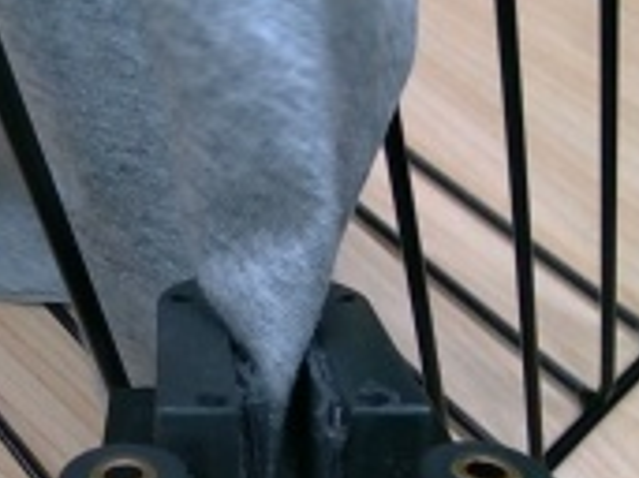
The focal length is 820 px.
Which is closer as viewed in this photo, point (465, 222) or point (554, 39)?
point (465, 222)

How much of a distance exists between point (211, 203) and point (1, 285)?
151mm

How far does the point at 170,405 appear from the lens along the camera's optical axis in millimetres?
76

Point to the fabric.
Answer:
(222, 65)

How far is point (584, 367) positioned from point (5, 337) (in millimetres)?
161

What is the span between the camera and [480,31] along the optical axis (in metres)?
0.33

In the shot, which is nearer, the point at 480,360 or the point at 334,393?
the point at 334,393

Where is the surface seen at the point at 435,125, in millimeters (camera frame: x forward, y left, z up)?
(293, -38, 39)

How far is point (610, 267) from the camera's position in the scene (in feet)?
0.76

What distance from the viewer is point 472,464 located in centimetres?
7.2

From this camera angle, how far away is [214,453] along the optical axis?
0.248 feet

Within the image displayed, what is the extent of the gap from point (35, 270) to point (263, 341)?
0.501ft

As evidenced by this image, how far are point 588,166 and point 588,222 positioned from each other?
26 millimetres

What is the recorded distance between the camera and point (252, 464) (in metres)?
0.09

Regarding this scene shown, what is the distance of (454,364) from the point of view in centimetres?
23.4

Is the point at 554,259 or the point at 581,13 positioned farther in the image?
the point at 581,13

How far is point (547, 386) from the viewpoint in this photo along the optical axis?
0.23 metres

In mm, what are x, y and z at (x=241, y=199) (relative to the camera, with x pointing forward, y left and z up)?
(90, 9, 4)
